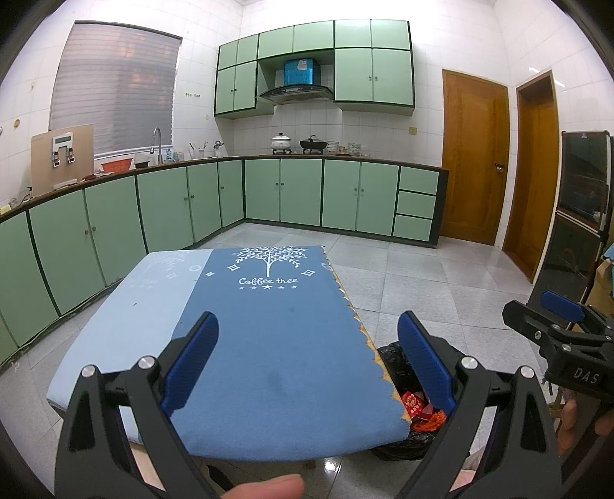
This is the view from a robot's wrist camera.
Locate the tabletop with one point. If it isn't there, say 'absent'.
column 114, row 334
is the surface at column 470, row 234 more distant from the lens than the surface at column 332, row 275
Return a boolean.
true
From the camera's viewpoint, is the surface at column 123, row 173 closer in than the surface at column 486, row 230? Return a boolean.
true
